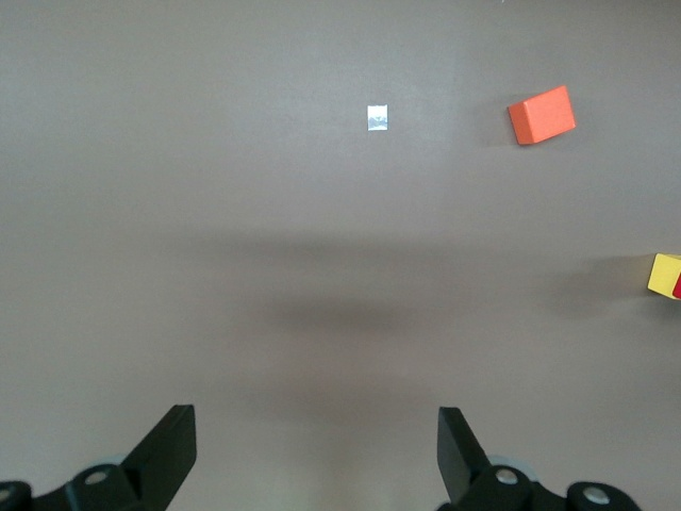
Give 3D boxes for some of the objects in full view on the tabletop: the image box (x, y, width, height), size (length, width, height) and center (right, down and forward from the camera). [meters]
orange block: [508, 85, 69, 60]; [0.061, 0.050, 0.040]; [0.234, -0.163, 0.483] m

